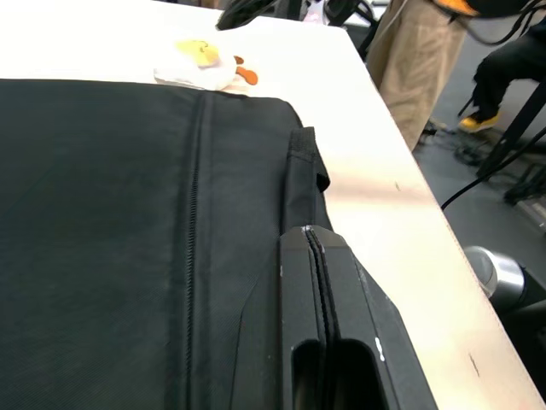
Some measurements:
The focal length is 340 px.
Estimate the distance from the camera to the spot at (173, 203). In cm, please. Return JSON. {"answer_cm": 20.9}
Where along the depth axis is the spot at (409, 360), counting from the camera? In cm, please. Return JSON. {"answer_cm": 5.7}
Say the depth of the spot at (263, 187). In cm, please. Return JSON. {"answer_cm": 23.5}
